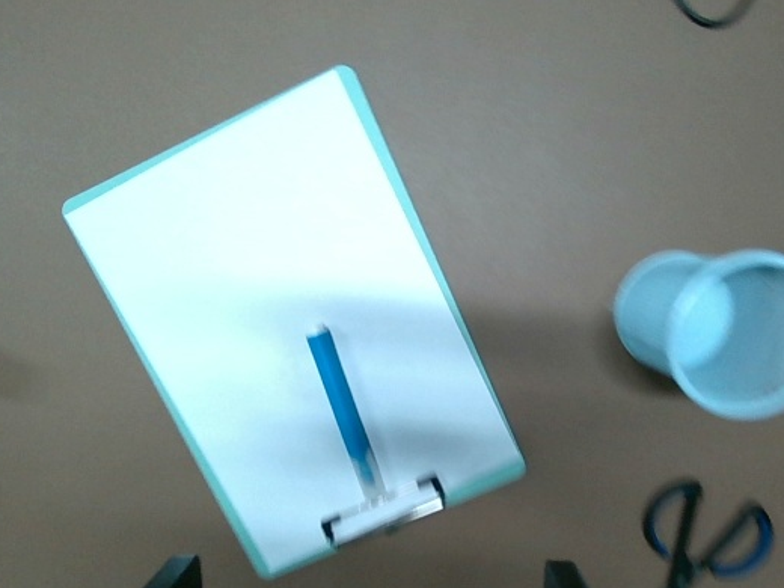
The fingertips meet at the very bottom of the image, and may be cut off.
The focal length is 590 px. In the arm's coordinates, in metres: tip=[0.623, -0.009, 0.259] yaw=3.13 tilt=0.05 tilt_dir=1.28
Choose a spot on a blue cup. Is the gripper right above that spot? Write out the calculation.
Blue cup: at (739, 326)
Spot straight below the gripper: (403, 386)
Error right in the picture ≈ 0.226 m
Error up in the picture ≈ 0.045 m
Picture right, in the arm's axes = (cos(yaw), sin(yaw)) = (cos(3.13), sin(3.13)) = (-1.000, 0.012)
Picture up, in the arm's axes = (-sin(yaw), cos(yaw)) = (-0.012, -1.000)
Move = error right * picture right + error up * picture up = 0.226 * (-1.000, 0.012) + 0.045 * (-0.012, -1.000) = (-0.227, -0.042) m
Target = tip + move = (0.623, -0.009) + (-0.227, -0.042) = (0.396, -0.051) m
Distance to move = sqrt((-0.227)^2 + (-0.042)^2) = 0.231 m
Lined up (within 0.02 m)? 0.231 >= 0.02, so no
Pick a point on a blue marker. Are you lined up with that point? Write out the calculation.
Blue marker: at (320, 344)
Spot straight below the gripper: (403, 386)
Error right in the picture ≈ -0.056 m
Error up in the picture ≈ 0.033 m
Picture right, in the arm's axes = (cos(yaw), sin(yaw)) = (cos(3.13), sin(3.13)) = (-1.000, 0.012)
Picture up, in the arm's axes = (-sin(yaw), cos(yaw)) = (-0.012, -1.000)
Move = error right * picture right + error up * picture up = -0.056 * (-1.000, 0.012) + 0.033 * (-0.012, -1.000) = (0.056, -0.034) m
Target = tip + move = (0.623, -0.009) + (0.056, -0.034) = (0.679, -0.043) m
Distance to move = sqrt(0.056^2 + (-0.034)^2) = 0.066 m
Lined up (within 0.02 m)? 0.066 >= 0.02, so no
